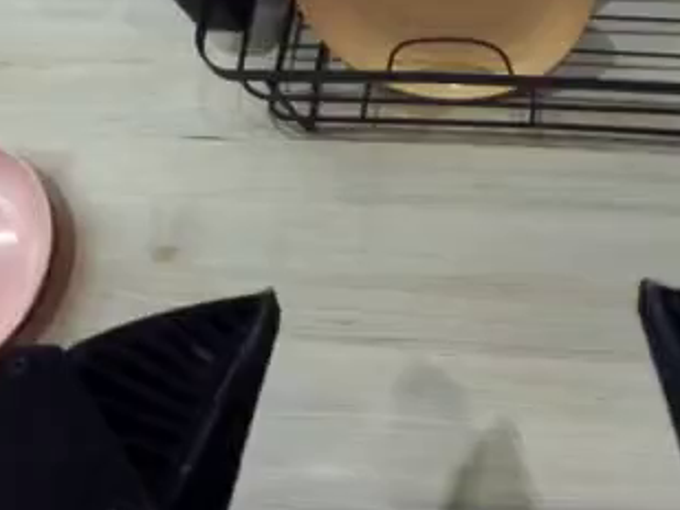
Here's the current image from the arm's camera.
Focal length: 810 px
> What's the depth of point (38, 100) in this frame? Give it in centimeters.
About 61 centimeters.
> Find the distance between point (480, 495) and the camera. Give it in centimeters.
About 45 centimeters.
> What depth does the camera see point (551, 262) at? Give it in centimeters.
About 48 centimeters.
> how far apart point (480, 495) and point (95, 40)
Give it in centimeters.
About 42 centimeters.
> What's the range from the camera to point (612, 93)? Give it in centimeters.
About 51 centimeters.
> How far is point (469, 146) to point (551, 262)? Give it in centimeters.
About 10 centimeters.
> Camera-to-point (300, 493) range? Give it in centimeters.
About 47 centimeters.
